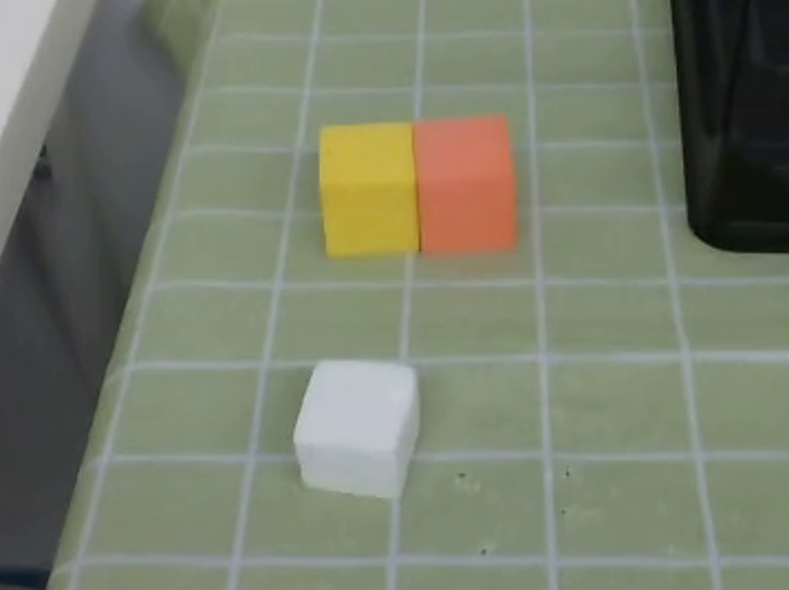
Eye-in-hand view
What's the grasp width for the white cube located at (358, 428) (mm)?
40
The orange block located at (466, 183) and the white cube located at (358, 428): which is further from the camera?
orange block
Find the depth of the yellow block located at (366, 188). I need it in mm.
491
Give the 3D distance separating the yellow block located at (366, 188) and the white cube located at (358, 428). I need it in mm.
111
